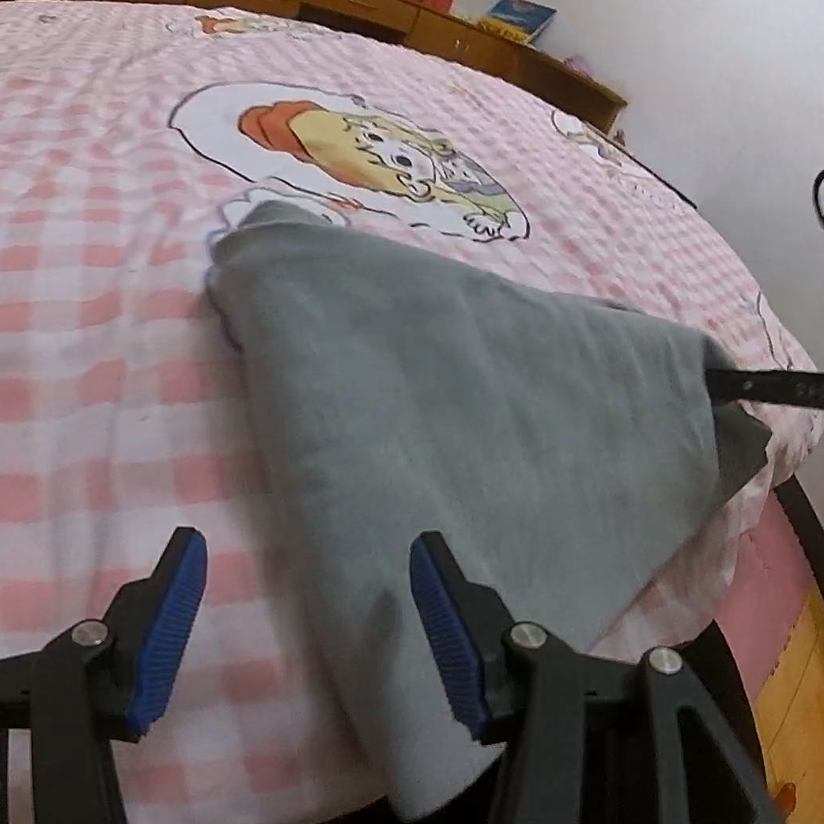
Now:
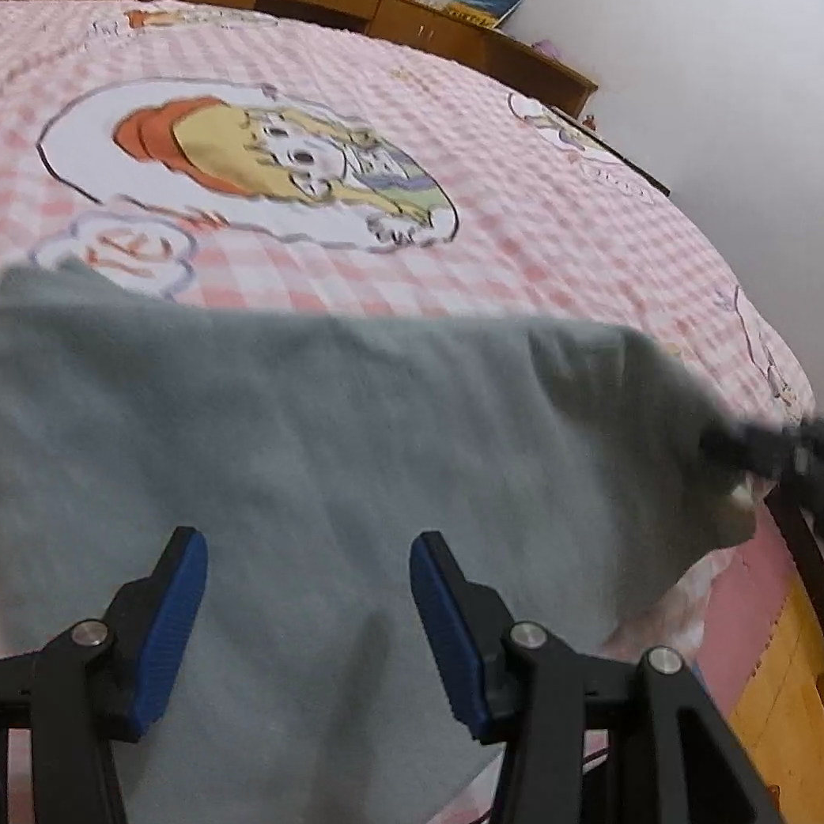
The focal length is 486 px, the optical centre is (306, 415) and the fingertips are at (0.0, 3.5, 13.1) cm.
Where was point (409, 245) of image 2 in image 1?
[499, 238]
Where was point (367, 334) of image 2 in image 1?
[509, 291]
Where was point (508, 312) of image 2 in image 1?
[584, 295]
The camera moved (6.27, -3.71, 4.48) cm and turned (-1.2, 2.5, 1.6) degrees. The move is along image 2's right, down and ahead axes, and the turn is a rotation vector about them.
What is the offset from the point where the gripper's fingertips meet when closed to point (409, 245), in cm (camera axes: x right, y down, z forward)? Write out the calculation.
Match in image 1: (499, 238)
Lens distortion: too large to triangulate
Depth by eye ≈ 28.5 cm
Right of the camera ≈ 6.4 cm
Down from the camera ≈ -10.6 cm
From the fingertips = (right, down, depth) − fingertips = (6.4, -10.6, 28.5) − (0.0, 3.5, 13.1) = (6.4, -14.1, 15.4) cm
If I closed now, would that point be between the fingertips? no
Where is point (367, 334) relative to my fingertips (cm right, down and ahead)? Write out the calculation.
Match in image 1: (509, 291)
Lens distortion: too large to triangulate
Depth by eye ≈ 16.5 cm
Right of the camera = (x − centre x) × depth / focal length = (367 − 306) × 16.5 / 486 = 2.1 cm
Down from the camera = (y − centre y) × depth / focal length = (334 − 415) × 16.5 / 486 = -2.8 cm
From the fingertips = (right, down, depth) − fingertips = (2.1, -2.8, 16.5) − (0.0, 3.5, 13.1) = (2.1, -6.3, 3.4) cm
If I closed now, would that point be between the fingertips? no
